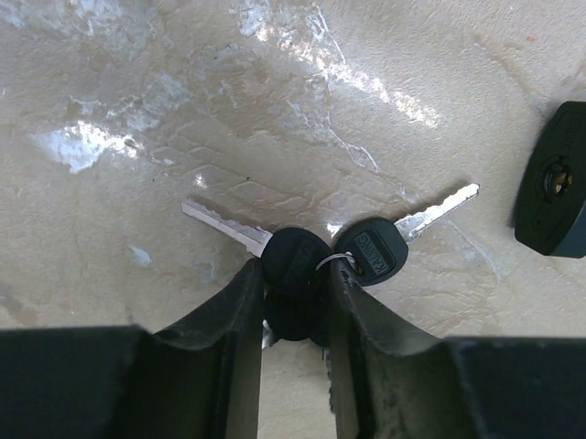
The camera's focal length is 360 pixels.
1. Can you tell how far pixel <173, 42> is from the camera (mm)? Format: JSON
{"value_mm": 121}
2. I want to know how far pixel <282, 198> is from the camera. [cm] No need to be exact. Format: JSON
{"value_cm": 14}
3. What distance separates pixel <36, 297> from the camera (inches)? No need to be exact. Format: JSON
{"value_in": 6}
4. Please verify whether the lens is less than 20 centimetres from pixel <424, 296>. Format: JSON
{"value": true}
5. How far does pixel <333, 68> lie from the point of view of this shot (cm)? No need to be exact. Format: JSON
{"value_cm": 13}
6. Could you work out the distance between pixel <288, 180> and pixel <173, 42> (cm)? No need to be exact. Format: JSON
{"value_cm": 6}
